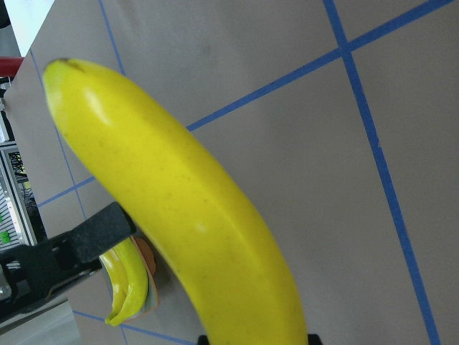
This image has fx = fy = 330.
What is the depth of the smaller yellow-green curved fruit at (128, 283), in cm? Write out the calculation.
Real size ≈ 15.8 cm
Opposite edges: (125, 319), (133, 243)
Size in the image = √((133 − 125)² + (319 − 243)²) = 76 px
Distance from the camera = focal length × real size ÷ size in the image = 330 × 15.8 ÷ 76 = 68.6 cm
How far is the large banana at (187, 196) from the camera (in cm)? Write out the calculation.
Real size ≈ 4.0 cm
Opposite edges: (142, 229), (224, 170)
Size in the image = √((224 − 142)² + (229 − 170)²) = 101 px
Distance from the camera = focal length × real size ÷ size in the image = 330 × 4.0 ÷ 101 = 13.1 cm
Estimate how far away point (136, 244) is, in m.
0.636
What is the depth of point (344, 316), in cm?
40.8
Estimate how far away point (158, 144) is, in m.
0.122
